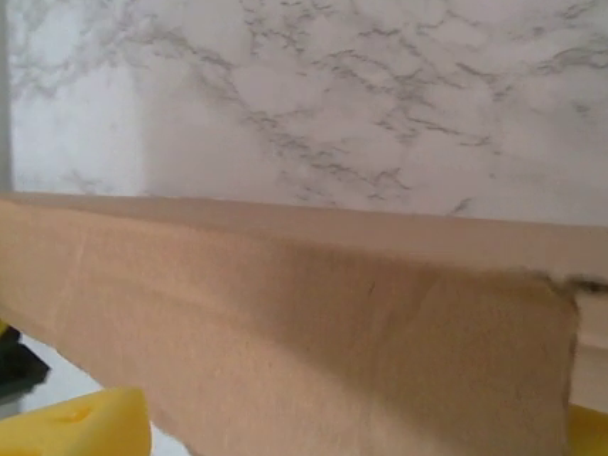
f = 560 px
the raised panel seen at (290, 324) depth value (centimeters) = 10.2
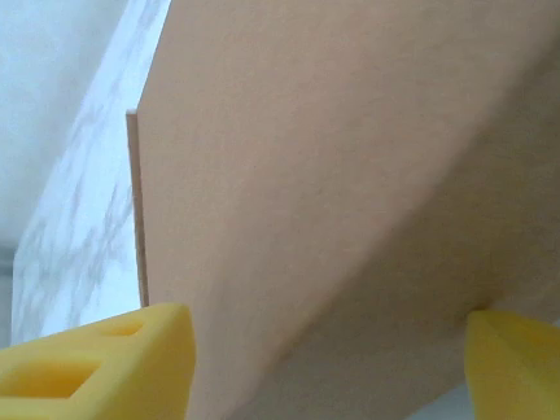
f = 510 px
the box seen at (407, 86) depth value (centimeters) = 6.9
